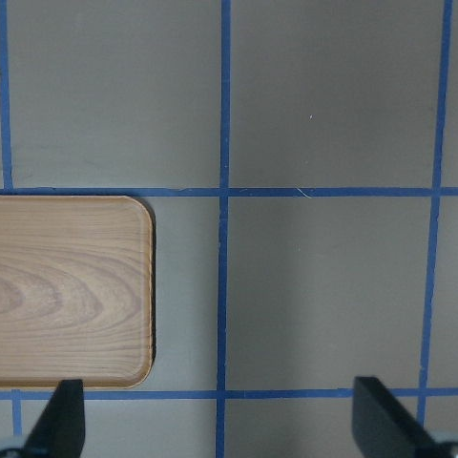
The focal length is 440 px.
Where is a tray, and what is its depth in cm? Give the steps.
Position in the image: (24, 291)
Edges: (14, 197), (14, 385)
Size in pixels = 385 - 197 = 188 px
True size: about 22.2 cm
Depth = focal length * true size / size in pixels = 440 * 22.2 / 188 = 52.0 cm
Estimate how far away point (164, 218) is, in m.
0.505
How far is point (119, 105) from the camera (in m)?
0.491
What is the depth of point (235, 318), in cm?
51.9
